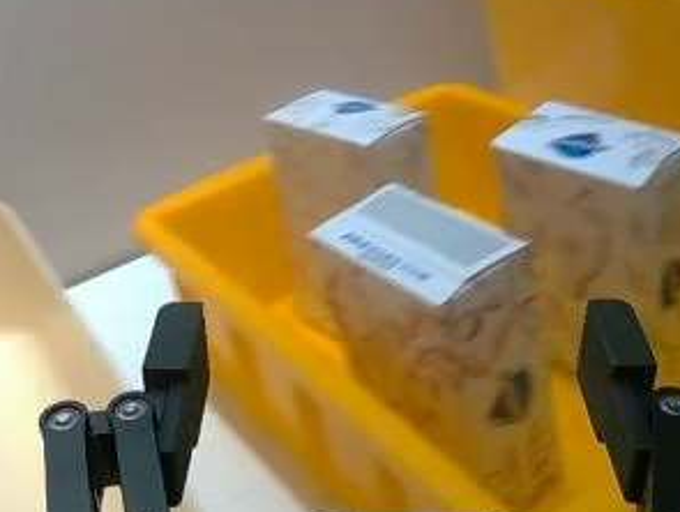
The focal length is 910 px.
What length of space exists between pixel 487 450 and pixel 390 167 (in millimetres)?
112

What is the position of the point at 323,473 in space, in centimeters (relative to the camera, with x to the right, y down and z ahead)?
(-0.5, 7.6, 32.7)

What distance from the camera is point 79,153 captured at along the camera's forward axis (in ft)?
1.533

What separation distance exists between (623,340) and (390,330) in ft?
0.360

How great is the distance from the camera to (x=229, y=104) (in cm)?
50.2

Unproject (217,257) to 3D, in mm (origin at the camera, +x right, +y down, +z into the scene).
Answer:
(-54, 0, 403)

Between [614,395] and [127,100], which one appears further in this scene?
[127,100]

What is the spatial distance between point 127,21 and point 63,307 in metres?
0.189

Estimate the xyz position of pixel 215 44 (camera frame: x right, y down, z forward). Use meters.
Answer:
(-0.067, -0.114, 0.484)

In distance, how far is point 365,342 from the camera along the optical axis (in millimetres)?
290

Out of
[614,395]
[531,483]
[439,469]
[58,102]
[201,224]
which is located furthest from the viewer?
[58,102]

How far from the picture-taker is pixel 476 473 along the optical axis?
28.2 cm

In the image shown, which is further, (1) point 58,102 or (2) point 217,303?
(1) point 58,102

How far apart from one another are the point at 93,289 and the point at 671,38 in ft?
1.032

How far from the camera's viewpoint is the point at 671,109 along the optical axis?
1.350 feet

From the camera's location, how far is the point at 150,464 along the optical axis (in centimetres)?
15.8

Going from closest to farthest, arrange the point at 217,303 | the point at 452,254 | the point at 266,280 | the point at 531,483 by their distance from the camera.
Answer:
the point at 452,254 → the point at 531,483 → the point at 217,303 → the point at 266,280

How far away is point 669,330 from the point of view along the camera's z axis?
0.317 meters

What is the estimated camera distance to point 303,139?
0.352 m

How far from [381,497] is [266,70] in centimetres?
28.9

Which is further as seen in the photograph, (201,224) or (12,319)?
(12,319)

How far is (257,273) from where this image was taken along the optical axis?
416 mm

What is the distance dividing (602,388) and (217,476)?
21.0 centimetres
